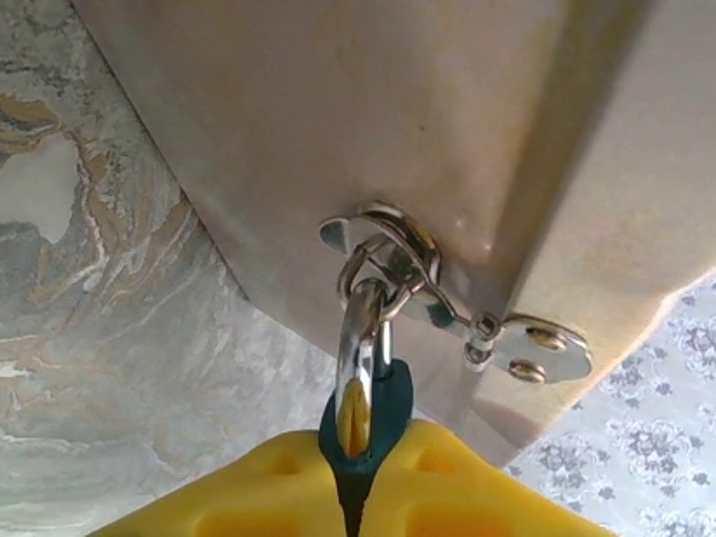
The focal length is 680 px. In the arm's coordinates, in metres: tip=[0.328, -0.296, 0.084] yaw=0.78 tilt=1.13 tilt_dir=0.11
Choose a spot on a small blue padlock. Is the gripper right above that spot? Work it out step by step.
Small blue padlock: at (367, 412)
Where the gripper would land: (13, 257)
Gap right in the image ≈ 0.006 m
Gap up in the image ≈ 0.012 m (as if seen from straight overhead; perspective puts the point's pixel below the landing spot)
Image right, in the arm's axes = (cos(yaw), sin(yaw)) = (cos(0.78), sin(0.78)) = (0.711, 0.703)
Image up, in the arm's axes = (-sin(yaw), cos(yaw)) = (-0.703, 0.711)
Move = gap right · image right + gap up · image up = 0.006 · (0.711, 0.703) + 0.012 · (-0.703, 0.711) = (-0.004, 0.013) m
New position = tip + move = (0.328, -0.296) + (-0.004, 0.013) = (0.324, -0.283) m
Length of the move = √((-0.004)² + 0.013²) = 0.014 m
Lined up (within 0.02 m)? 0.014 < 0.02, so yes
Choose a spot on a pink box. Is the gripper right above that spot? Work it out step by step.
Pink box: at (437, 26)
Where the gripper would land: (13, 257)
Gap right in the image ≈ 0.030 m
Gap up in the image ≈ 0.052 m
Image right, in the arm's axes = (cos(yaw), sin(yaw)) = (cos(0.78), sin(0.78)) = (0.711, 0.703)
Image up, in the arm's axes = (-sin(yaw), cos(yaw)) = (-0.703, 0.711)
Move = gap right · image right + gap up · image up = 0.030 · (0.711, 0.703) + 0.052 · (-0.703, 0.711) = (-0.015, 0.058) m
New position = tip + move = (0.328, -0.296) + (-0.015, 0.058) = (0.313, -0.238) m
Length of the move = √((-0.015)² + 0.058²) = 0.060 m
Lined up (within 0.02 m)? 0.060 ≥ 0.02, so no
